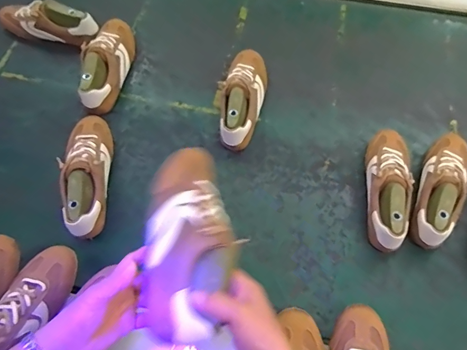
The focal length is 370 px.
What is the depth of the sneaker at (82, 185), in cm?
71.0
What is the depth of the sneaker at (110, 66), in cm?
83.0
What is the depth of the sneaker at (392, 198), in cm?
71.2
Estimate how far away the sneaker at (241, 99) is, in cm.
79.4
